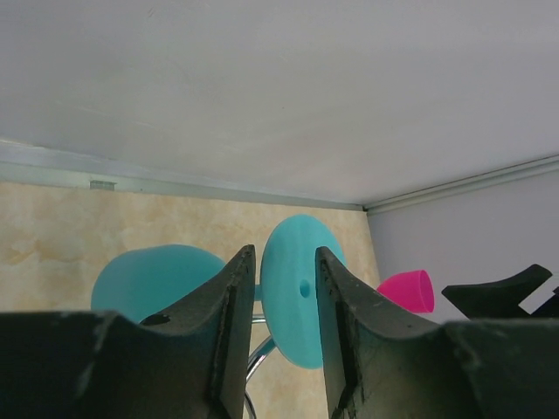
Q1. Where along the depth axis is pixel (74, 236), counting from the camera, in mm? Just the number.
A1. 332

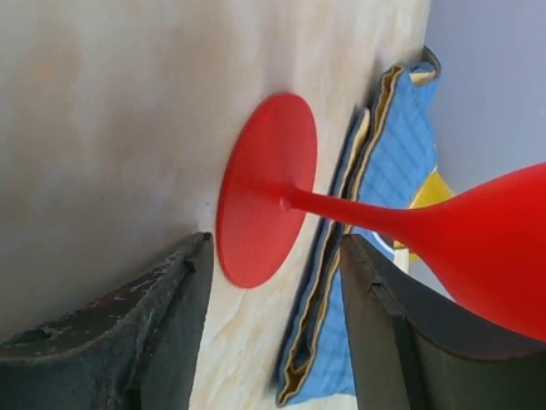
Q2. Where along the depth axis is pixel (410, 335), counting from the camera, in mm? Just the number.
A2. 78

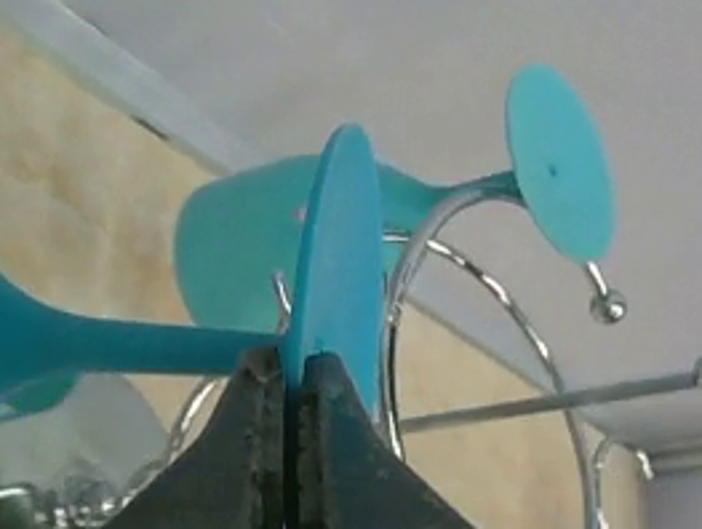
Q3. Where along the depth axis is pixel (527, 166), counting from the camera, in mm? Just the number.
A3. 361

